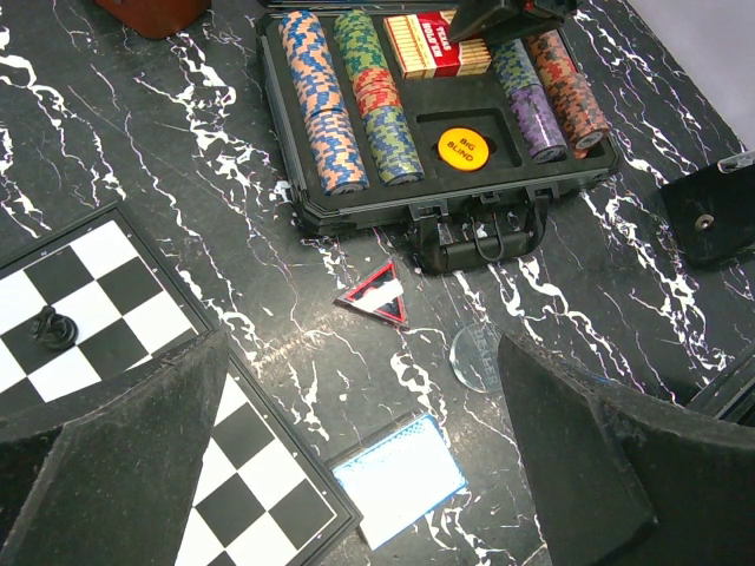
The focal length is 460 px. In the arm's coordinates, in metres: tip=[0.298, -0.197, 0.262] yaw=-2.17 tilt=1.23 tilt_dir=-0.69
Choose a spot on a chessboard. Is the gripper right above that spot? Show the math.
Chessboard: at (271, 507)
Where the gripper would land: (290, 409)
Error right in the picture: about -0.012 m
Error up in the picture: about -0.070 m
Picture right, in the arm's axes = (cos(yaw), sin(yaw)) = (cos(-2.17), sin(-2.17)) = (-0.564, -0.826)
Picture up, in the arm's axes = (-sin(yaw), cos(yaw)) = (0.826, -0.564)
Move = error right * picture right + error up * picture up = -0.012 * (-0.564, -0.826) + (-0.070) * (0.826, -0.564) = (-0.051, 0.049) m
New position = tip + move = (0.298, -0.197) + (-0.051, 0.049) = (0.247, -0.148) m
Length of the move = sqrt((-0.051)^2 + 0.049^2) = 0.071 m
Lined up (within 0.02 m)? 0.071 >= 0.02, so no
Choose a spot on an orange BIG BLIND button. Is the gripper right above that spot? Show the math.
Orange BIG BLIND button: at (463, 147)
Where the gripper would land: (290, 409)
Error right in the picture: about 0.144 m
Error up in the picture: about 0.241 m
Picture right, in the arm's axes = (cos(yaw), sin(yaw)) = (cos(-2.17), sin(-2.17)) = (-0.564, -0.826)
Picture up, in the arm's axes = (-sin(yaw), cos(yaw)) = (0.826, -0.564)
Move = error right * picture right + error up * picture up = 0.144 * (-0.564, -0.826) + 0.241 * (0.826, -0.564) = (0.118, -0.255) m
New position = tip + move = (0.298, -0.197) + (0.118, -0.255) = (0.416, -0.452) m
Length of the move = sqrt(0.118^2 + (-0.255)^2) = 0.281 m
Lined up (within 0.02 m)? 0.281 >= 0.02, so no
